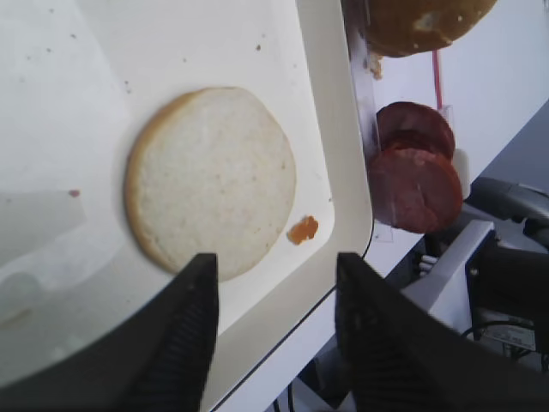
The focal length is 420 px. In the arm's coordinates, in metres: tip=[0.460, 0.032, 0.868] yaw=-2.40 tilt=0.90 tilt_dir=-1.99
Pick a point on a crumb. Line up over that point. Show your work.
Crumb: pixel (304, 231)
Where the gripper would land: (126, 248)
Gap right in the image ≈ 0.115 m
Gap up in the image ≈ -0.008 m (as if seen from straight overhead; perspective puts the point's pixel above the landing spot)
Image right, in the arm's axes = (cos(yaw), sin(yaw)) = (cos(-2.40), sin(-2.40)) = (-0.737, -0.675)
Image up, in the arm's axes = (-sin(yaw), cos(yaw)) = (0.675, -0.737)
Move = gap right × image right + gap up × image up = 0.115 × (-0.737, -0.675) + (-0.008) × (0.675, -0.737) = (-0.090, -0.072) m
Goal = tip + move = (0.460, 0.032) + (-0.090, -0.072) = (0.370, -0.040) m
Distance to move = √((-0.090)² + (-0.072)²) = 0.115 m
Lined up to begin with (within 0.02 m)? 0.115 ≥ 0.02, so no
